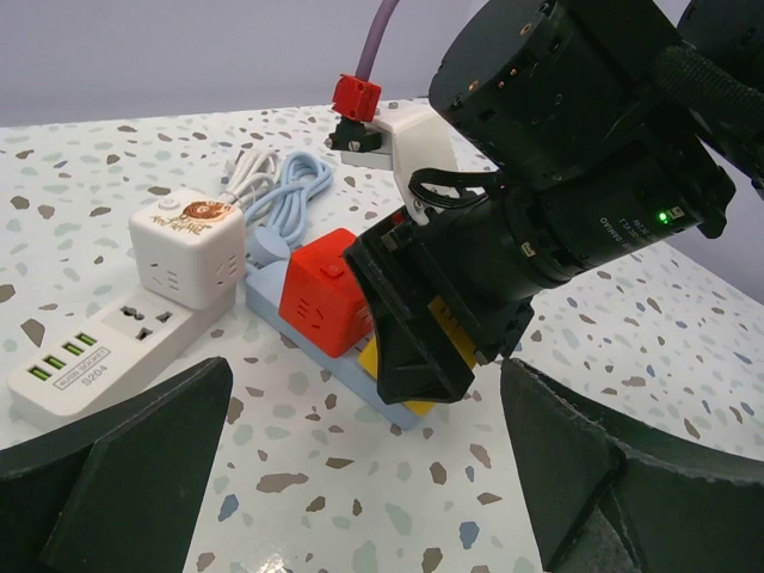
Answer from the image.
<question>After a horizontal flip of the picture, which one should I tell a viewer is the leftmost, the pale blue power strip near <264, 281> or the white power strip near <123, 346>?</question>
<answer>The pale blue power strip.</answer>
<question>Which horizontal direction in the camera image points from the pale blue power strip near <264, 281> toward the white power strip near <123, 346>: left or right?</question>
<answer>Left.</answer>
